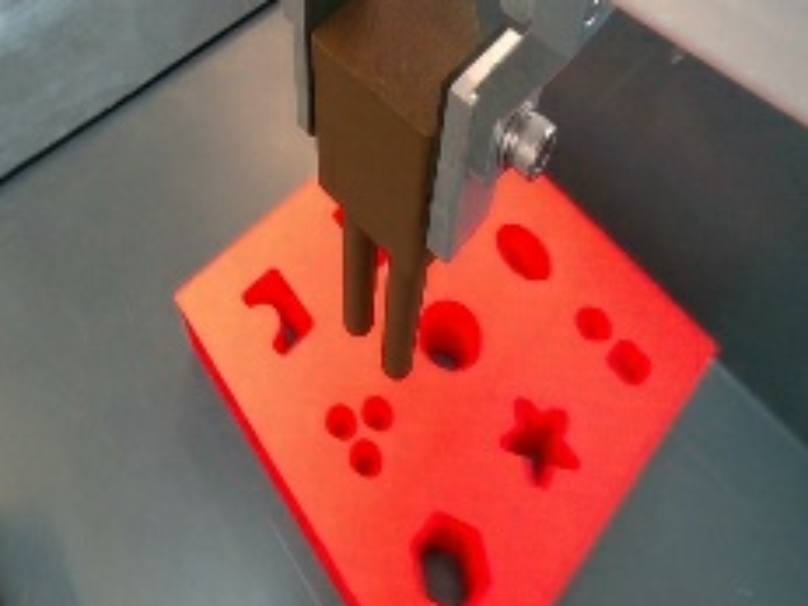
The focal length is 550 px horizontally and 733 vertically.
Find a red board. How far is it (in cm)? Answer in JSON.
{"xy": [547, 373], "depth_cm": 30.9}
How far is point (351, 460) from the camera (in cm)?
29.1
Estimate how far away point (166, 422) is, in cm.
34.5
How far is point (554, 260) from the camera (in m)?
0.342
